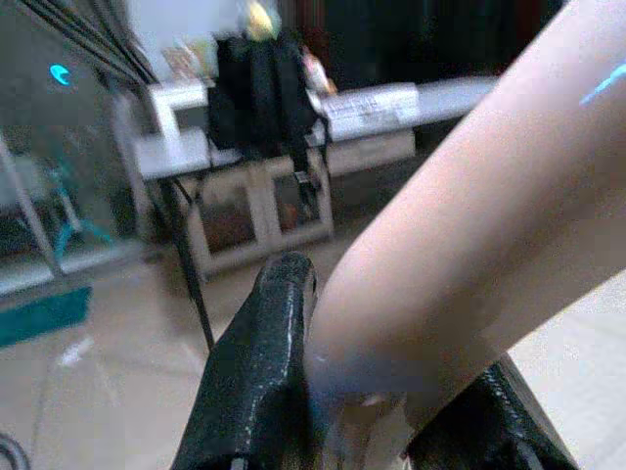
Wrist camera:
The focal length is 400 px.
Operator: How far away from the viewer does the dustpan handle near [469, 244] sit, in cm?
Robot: 5.7 centimeters
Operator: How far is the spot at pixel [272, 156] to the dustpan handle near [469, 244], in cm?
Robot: 90.9 centimeters
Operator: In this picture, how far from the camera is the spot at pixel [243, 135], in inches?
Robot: 36.9 inches
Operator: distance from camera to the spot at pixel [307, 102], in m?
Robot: 0.957 meters
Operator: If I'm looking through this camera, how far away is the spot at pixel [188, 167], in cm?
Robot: 94.7 centimeters
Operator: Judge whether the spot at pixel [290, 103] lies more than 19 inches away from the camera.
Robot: Yes
